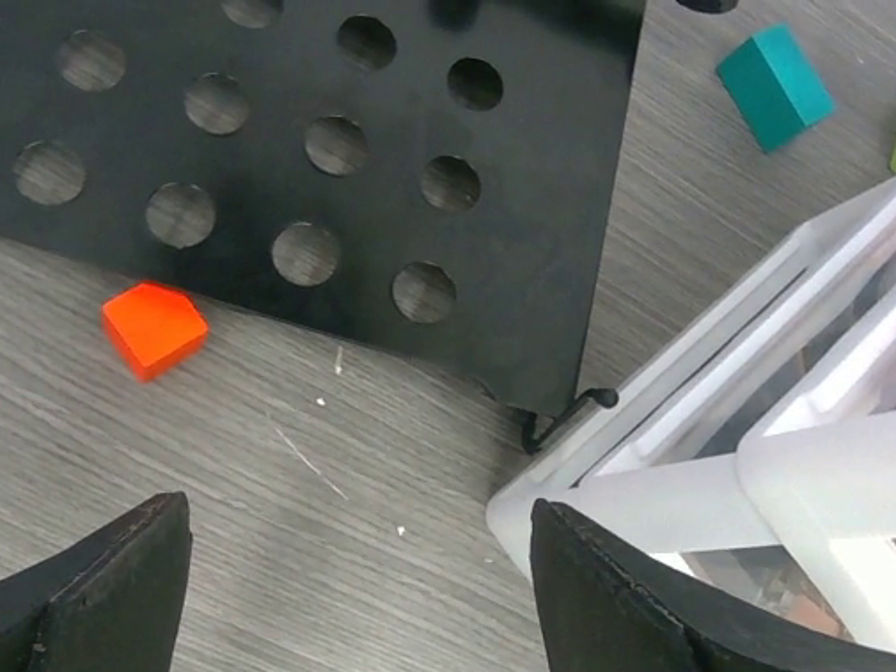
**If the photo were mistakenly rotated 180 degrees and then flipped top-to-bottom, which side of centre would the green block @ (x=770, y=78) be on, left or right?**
Left.

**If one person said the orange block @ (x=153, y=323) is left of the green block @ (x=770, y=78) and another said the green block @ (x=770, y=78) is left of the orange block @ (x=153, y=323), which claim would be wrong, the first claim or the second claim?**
The second claim.

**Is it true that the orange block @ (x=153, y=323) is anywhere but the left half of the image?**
No.

